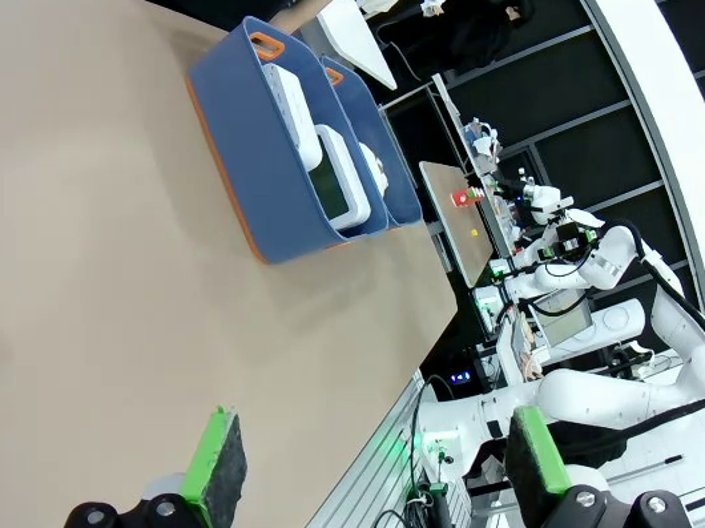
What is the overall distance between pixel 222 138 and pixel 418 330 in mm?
529

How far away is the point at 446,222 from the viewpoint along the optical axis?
200.6cm

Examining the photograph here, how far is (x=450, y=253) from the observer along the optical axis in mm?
2035

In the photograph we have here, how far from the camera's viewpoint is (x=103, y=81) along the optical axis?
0.38 m

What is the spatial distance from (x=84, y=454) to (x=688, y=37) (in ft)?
14.26

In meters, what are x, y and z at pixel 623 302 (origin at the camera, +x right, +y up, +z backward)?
(2.324, -0.309, -3.689)

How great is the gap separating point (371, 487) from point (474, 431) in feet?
1.01

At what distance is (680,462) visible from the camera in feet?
7.43

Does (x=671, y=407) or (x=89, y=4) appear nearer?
(x=89, y=4)

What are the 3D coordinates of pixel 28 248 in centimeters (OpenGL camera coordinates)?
(-21.6, 1.3, -27.2)

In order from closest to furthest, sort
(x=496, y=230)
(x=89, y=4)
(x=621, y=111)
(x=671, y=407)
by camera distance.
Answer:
(x=89, y=4), (x=671, y=407), (x=496, y=230), (x=621, y=111)

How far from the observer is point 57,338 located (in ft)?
0.89

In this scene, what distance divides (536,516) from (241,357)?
1.194ft

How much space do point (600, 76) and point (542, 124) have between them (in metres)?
0.67

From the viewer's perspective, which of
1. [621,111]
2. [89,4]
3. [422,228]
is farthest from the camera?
[621,111]

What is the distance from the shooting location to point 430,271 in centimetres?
109.0

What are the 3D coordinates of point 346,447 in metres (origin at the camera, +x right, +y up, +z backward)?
(-0.007, -0.210, -0.525)

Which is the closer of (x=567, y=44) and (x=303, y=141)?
(x=303, y=141)

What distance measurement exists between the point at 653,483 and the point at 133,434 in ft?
9.73

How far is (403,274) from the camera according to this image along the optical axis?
3.023 ft

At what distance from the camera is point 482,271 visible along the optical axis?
2.39 metres

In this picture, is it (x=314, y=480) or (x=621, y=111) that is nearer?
(x=314, y=480)

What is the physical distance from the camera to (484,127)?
11.557 feet
